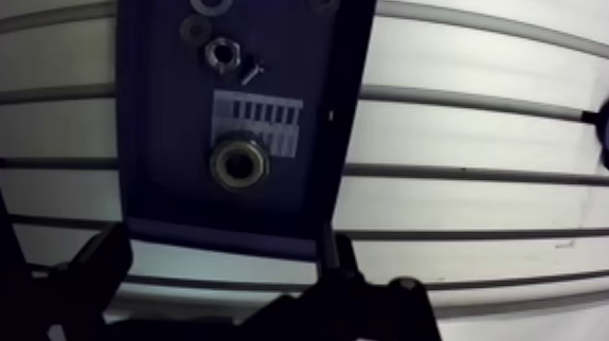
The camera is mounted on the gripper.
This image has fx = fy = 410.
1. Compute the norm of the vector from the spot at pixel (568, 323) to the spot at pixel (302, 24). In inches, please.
14.7
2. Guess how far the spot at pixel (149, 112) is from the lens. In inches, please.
8.9
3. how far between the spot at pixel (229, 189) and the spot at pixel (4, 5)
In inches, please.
7.6
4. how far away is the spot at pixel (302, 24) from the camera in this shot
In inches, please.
8.1
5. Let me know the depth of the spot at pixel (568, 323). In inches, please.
12.8
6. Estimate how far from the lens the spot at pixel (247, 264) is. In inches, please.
11.1
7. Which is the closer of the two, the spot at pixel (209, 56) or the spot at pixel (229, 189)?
spot at pixel (209, 56)
